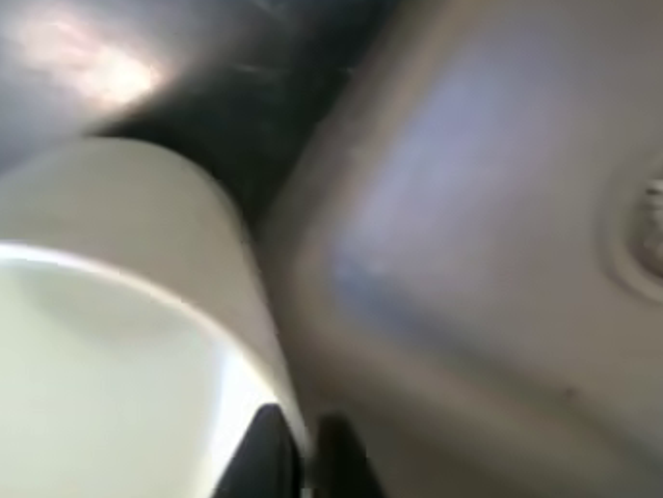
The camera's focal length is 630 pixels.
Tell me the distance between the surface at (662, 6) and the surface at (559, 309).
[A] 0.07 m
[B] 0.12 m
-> A
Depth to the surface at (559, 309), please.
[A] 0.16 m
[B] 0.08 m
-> A
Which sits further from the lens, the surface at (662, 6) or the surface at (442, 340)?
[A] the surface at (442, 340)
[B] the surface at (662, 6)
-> A
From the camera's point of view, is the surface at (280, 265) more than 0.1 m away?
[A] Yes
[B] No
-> A
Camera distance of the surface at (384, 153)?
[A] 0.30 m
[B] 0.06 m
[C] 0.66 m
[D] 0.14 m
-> D
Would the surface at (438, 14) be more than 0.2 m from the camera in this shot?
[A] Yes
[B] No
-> B
